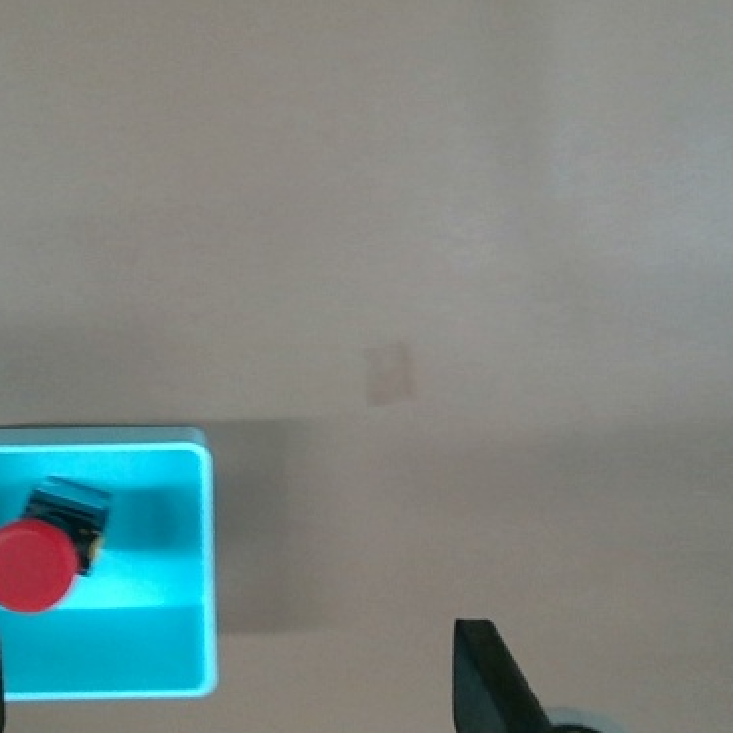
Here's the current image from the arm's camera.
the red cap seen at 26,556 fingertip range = 16.2cm
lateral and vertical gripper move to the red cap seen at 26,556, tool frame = left by 8.9cm / down by 2.9cm
